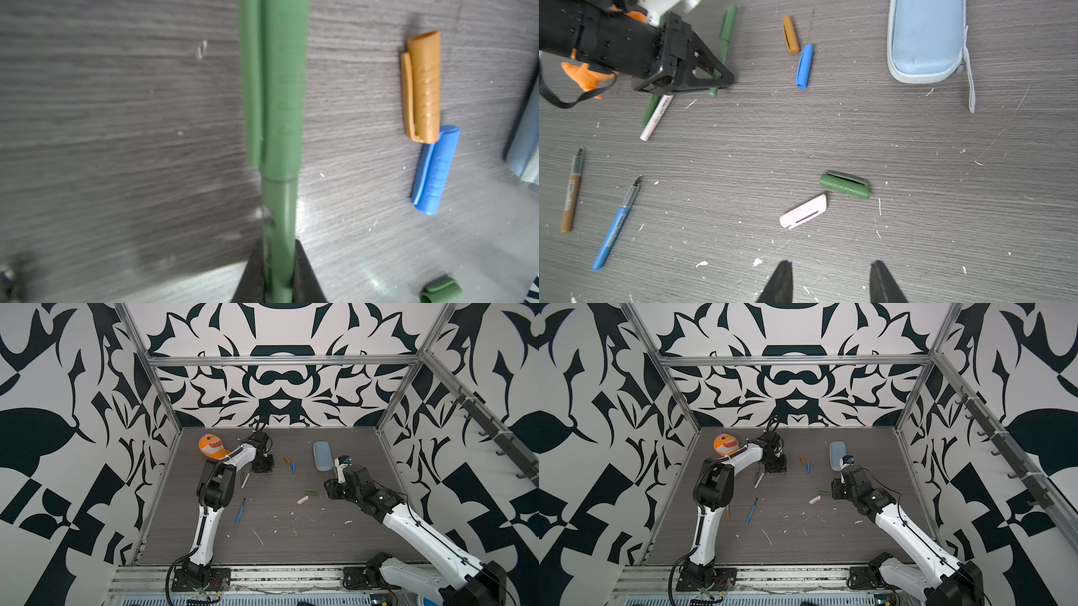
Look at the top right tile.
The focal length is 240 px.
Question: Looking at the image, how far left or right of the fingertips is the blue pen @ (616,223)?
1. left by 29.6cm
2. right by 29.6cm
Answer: 1

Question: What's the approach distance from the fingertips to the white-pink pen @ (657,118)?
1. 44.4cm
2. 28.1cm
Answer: 2

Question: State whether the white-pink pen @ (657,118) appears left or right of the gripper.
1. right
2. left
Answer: 2

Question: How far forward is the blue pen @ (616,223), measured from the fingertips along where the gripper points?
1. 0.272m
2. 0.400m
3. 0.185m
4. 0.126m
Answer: 3

